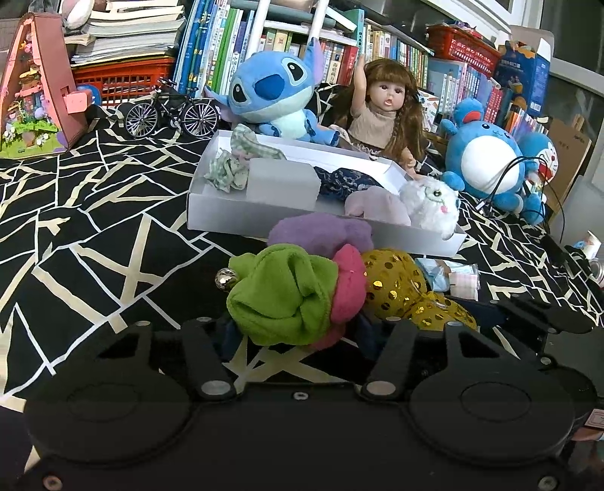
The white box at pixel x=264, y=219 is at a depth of 24 cm.
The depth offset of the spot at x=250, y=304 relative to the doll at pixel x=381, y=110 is -36 cm.
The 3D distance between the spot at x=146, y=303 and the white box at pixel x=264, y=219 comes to 12 cm.
